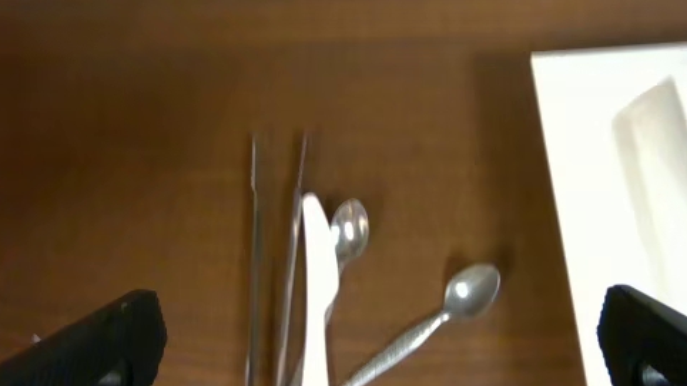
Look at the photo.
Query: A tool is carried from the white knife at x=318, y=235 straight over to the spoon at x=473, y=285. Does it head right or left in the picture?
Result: right
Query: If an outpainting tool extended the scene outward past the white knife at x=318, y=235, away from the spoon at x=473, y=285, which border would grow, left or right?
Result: left
